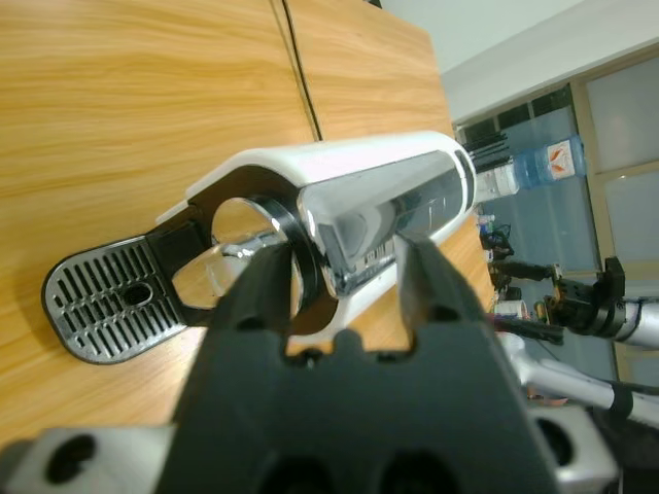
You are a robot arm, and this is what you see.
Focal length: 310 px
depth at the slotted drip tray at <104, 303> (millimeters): 221
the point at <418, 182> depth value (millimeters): 180
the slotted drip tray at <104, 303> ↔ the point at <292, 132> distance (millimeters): 303
